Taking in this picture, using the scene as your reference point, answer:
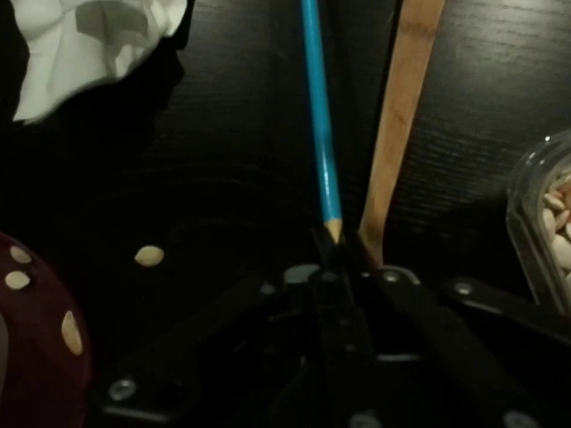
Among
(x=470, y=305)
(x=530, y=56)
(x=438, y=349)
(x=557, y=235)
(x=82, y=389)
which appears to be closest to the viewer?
(x=438, y=349)

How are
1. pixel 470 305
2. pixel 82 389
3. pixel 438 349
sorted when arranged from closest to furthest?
1. pixel 438 349
2. pixel 470 305
3. pixel 82 389

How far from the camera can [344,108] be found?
0.25 meters

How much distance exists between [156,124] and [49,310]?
13.9 centimetres

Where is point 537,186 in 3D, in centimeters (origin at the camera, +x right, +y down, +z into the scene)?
(10.3, -1.1, 18.8)

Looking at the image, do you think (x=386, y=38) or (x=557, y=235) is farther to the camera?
(x=386, y=38)

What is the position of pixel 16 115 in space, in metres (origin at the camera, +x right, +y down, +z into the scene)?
(-0.149, -0.055, 0.232)

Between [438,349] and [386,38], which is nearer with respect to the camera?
[438,349]

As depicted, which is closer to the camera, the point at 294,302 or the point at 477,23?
the point at 294,302

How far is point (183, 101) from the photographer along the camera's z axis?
10.30 inches

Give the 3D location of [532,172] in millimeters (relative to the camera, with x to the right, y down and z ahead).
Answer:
(101, -17, 188)

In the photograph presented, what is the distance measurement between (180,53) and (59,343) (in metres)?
0.20

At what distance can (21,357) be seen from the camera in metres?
0.27

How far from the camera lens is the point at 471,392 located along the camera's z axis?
78 millimetres

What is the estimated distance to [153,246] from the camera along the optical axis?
26.8 centimetres

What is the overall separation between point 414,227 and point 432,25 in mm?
109

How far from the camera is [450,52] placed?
24.4cm

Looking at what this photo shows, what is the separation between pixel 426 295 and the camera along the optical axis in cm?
12.4

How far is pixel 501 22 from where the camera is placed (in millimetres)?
241

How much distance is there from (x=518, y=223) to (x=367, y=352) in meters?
0.12

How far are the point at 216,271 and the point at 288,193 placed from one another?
64 millimetres

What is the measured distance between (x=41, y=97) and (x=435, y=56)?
0.22 metres

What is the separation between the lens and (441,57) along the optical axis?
24.5cm
